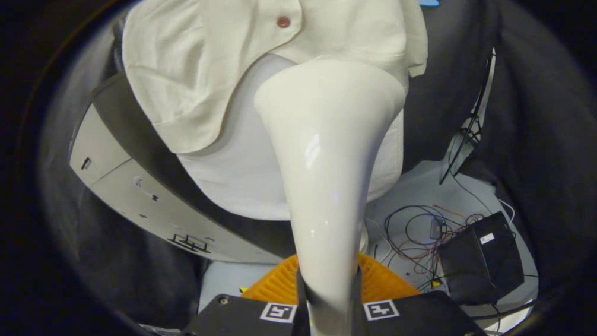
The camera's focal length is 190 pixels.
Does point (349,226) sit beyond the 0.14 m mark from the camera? no
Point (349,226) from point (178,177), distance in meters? roughly 0.346 m
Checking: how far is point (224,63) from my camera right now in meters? roughly 0.174 m
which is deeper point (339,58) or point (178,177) point (178,177)
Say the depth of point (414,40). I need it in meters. roughly 0.169 m
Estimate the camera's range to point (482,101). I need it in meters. roughly 0.578 m
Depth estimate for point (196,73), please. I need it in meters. roughly 0.183 m
